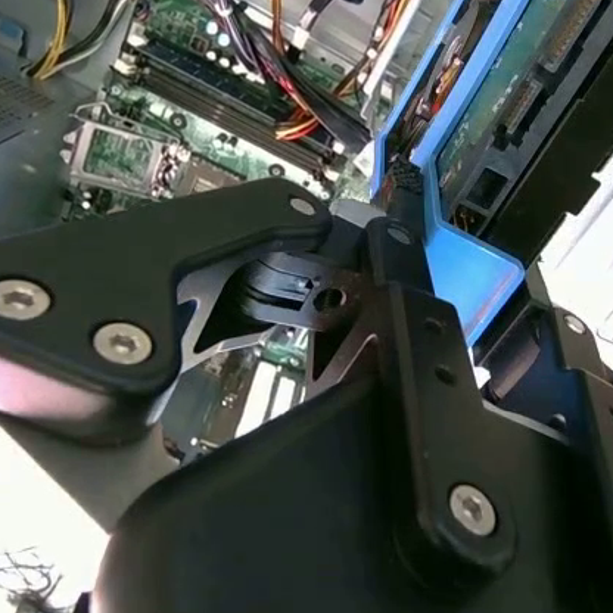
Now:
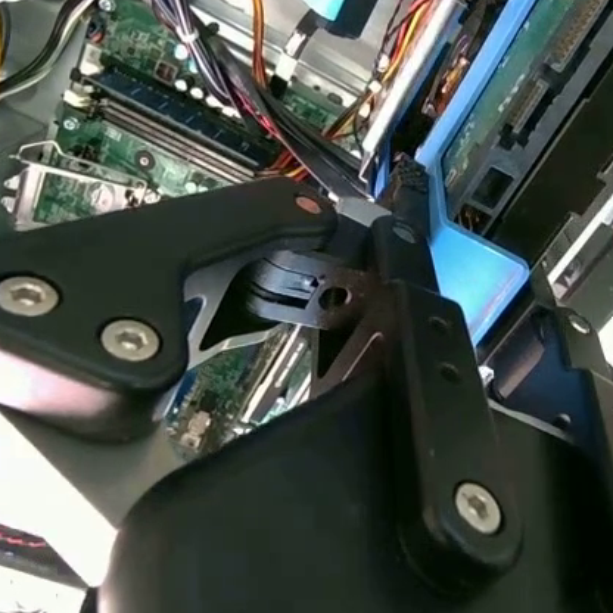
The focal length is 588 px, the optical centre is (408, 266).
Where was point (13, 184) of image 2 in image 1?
[71, 139]
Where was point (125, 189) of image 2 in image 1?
[162, 145]
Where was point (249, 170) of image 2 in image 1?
[267, 128]
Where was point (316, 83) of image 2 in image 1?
[322, 55]
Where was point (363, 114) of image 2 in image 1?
[360, 80]
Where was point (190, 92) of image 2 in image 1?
[219, 61]
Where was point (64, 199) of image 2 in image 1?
[108, 155]
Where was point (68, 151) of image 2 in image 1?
[115, 111]
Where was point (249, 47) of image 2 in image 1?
[268, 25]
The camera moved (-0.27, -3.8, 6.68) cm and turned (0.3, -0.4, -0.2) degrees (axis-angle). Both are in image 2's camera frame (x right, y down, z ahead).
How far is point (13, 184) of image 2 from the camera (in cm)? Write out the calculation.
Match in image 1: (71, 139)
Lens distortion: small
Without the rotation = (71, 139) rotated by (-0.3, 0.4, 0.2) degrees = (77, 142)
Shift in x = 77 - 13 = 64 px
Pixels from centre = 77 - 408 = -331 px
Depth = (focal length * move right - pixels from centre * move ahead) / shift = (588 * (-0.27) - (-331) * 6.68) / 64 = (-158.76 - (-2211.08)) / 64 = 2052.32 / 64 = 32.1 cm
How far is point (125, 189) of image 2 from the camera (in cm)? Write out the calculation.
Match in image 1: (162, 145)
Lens distortion: small
Without the rotation = (162, 145) rotated by (-0.3, 0.4, 0.2) degrees = (167, 148)
Shift in x = 167 - 125 = 42 px
Pixels from centre = 167 - 408 = -241 px
Depth = (focal length * move right - pixels from centre * move ahead) / shift = (588 * (-0.27) - (-241) * 6.68) / 42 = (-158.76 - (-1609.88)) / 42 = 1451.12 / 42 = 34.6 cm
